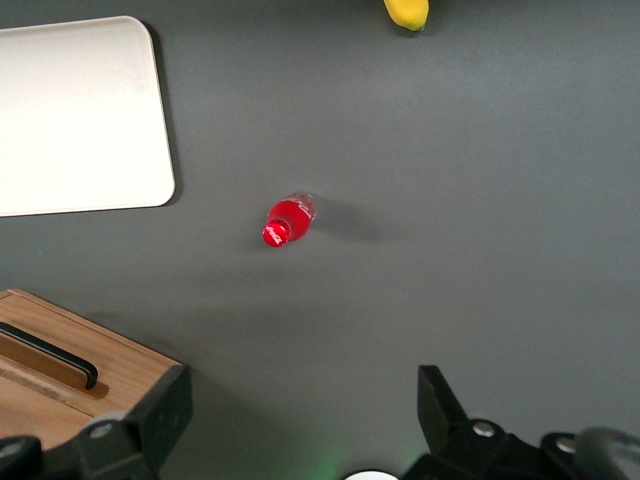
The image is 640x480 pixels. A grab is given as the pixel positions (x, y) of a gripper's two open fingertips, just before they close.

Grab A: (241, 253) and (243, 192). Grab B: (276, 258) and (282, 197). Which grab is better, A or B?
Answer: B

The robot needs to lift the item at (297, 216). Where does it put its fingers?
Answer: [[263, 255], [296, 199]]

